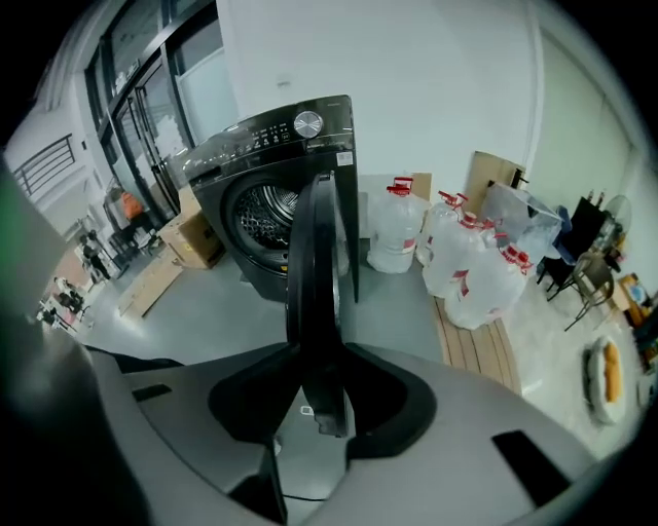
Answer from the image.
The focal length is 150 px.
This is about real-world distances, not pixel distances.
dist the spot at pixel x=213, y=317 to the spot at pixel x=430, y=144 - 1.880 m.
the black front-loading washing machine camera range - 0.379 m.
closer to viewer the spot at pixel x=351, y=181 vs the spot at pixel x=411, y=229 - The spot at pixel x=351, y=181.
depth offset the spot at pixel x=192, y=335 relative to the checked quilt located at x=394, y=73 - Checked quilt not found.
